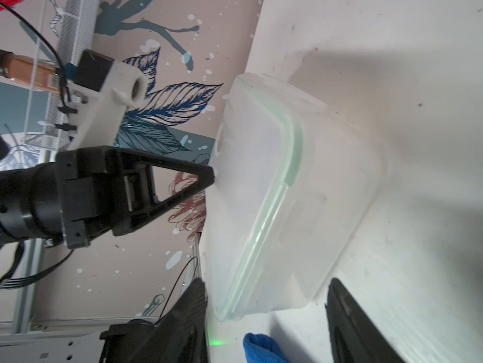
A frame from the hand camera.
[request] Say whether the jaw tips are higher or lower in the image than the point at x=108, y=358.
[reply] The jaw tips are higher in the image.
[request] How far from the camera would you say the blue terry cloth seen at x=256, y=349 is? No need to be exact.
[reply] 19 centimetres.
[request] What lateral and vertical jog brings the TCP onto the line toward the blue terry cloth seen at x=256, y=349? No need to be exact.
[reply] Left by 1 centimetre, then down by 14 centimetres.
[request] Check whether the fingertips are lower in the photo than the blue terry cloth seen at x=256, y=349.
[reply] No.
